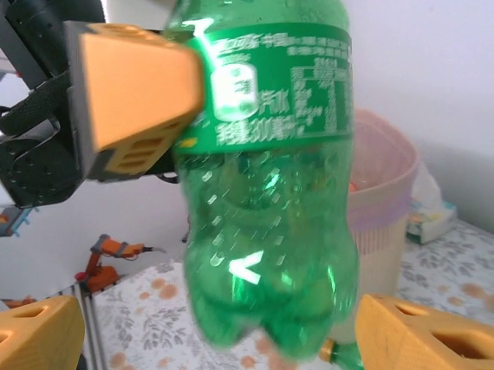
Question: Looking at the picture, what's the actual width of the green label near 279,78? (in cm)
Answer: 4.1

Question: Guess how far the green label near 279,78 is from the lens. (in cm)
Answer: 8.7

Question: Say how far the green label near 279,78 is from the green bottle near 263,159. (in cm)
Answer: 2.1

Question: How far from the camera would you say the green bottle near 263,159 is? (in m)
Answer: 0.092

